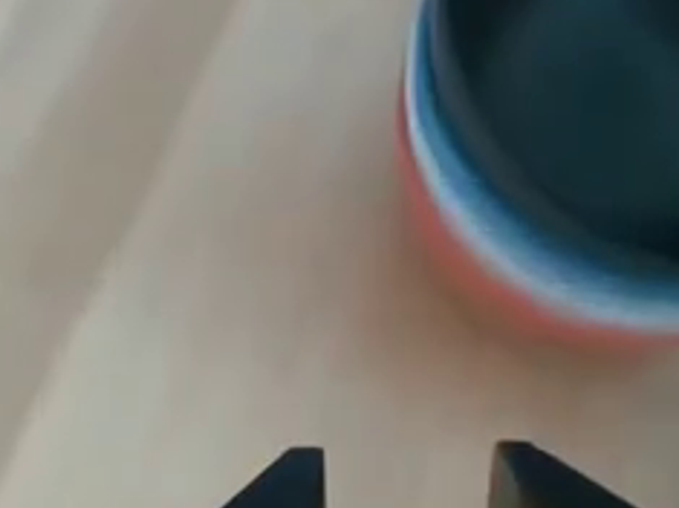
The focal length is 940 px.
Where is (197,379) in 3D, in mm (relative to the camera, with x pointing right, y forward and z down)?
(-54, 348, 48)

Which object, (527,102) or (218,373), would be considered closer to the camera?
(527,102)

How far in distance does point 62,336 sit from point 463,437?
0.157 m

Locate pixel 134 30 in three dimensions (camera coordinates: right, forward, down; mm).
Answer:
(-87, 401, -94)

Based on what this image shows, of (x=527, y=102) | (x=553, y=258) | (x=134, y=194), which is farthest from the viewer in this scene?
(x=134, y=194)

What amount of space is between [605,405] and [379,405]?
3.59 inches

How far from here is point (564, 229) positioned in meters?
0.262

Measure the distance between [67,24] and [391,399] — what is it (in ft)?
0.678

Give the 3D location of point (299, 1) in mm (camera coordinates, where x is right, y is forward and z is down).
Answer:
(-18, 420, -110)

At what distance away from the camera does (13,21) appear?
1.292 ft

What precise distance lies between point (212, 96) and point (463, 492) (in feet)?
0.625

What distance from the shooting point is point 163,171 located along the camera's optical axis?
1.241 feet

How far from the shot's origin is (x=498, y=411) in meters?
0.363

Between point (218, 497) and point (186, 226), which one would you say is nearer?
point (218, 497)

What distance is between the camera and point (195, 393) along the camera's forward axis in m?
0.346

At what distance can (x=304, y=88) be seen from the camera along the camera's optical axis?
40.4cm

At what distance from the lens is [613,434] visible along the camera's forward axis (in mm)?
367

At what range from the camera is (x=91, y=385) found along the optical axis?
341mm

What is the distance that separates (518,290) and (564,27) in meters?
0.096

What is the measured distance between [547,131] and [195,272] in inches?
5.62

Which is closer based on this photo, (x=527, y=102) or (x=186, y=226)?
(x=527, y=102)

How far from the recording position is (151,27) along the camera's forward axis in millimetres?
403

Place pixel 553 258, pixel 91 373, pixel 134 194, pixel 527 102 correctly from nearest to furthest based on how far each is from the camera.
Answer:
pixel 553 258 < pixel 527 102 < pixel 91 373 < pixel 134 194
